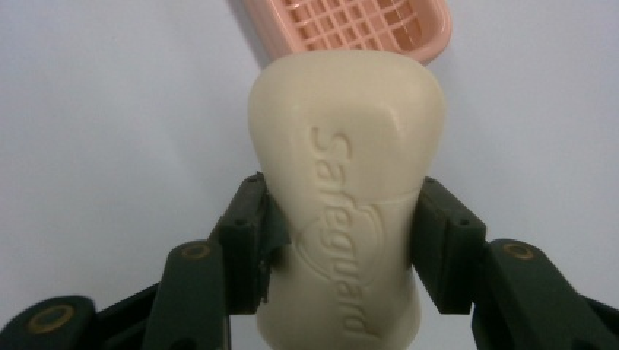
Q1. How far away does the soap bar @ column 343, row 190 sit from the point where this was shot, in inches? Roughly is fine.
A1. roughly 3 in

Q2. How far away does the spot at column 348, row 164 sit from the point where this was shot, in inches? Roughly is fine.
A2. roughly 3 in

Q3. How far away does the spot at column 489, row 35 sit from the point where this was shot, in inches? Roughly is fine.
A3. roughly 8 in

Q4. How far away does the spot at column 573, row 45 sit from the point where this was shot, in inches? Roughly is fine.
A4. roughly 8 in

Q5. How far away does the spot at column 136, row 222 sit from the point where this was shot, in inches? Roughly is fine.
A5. roughly 6 in

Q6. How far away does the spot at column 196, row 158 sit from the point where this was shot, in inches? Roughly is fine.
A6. roughly 6 in

